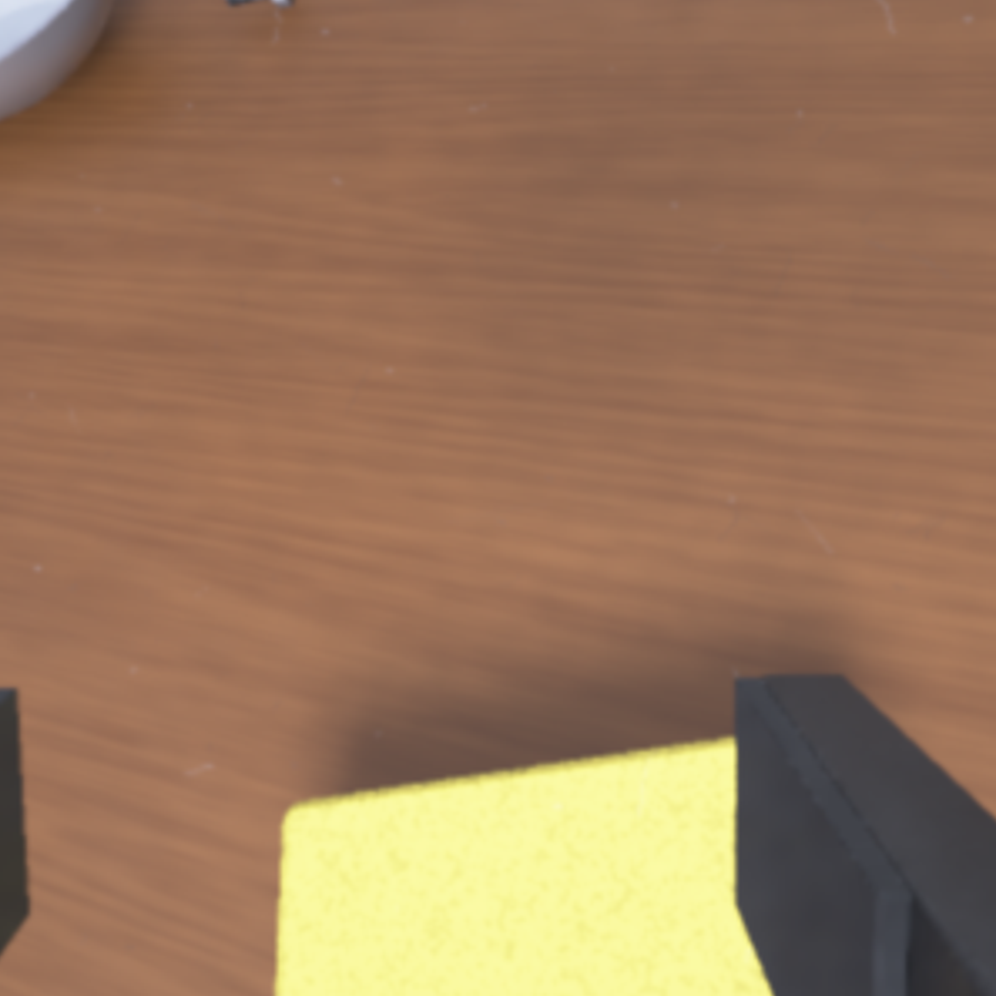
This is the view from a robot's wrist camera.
Along the approach direction, how far is the sponge past the fingertips?
(A) 129 mm
(B) 481 mm
(C) 67 mm
(D) 249 mm
Answer: C
Estimate how far from the lens the spot at <172, 467> is.
(A) 134 mm
(B) 283 mm
(C) 595 mm
Answer: B
what's the in-plane offset to the sponge from the tool tip's line
(A) 17 mm to the right / 51 mm up
(B) 17 mm to the right / 51 mm down
Answer: B
For the gripper to line up with the spot at <172, 467>, what vertical move in the gripper frame is needed?
Answer: 2 mm up
